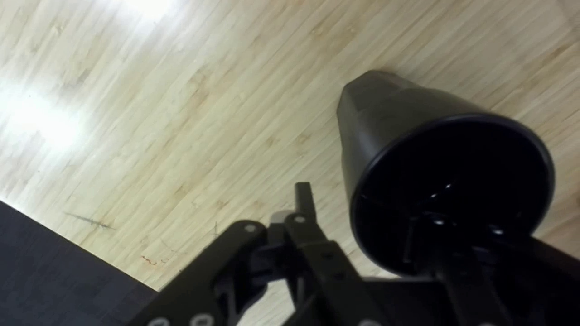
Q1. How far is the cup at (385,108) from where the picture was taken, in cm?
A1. 14.4

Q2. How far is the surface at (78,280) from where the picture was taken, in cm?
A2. 148.5

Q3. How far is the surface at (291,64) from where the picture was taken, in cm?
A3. 23.5

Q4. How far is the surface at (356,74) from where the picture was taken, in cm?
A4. 23.8

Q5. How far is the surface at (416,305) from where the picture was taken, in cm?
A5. 8.7

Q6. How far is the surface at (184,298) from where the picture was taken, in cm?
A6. 8.6

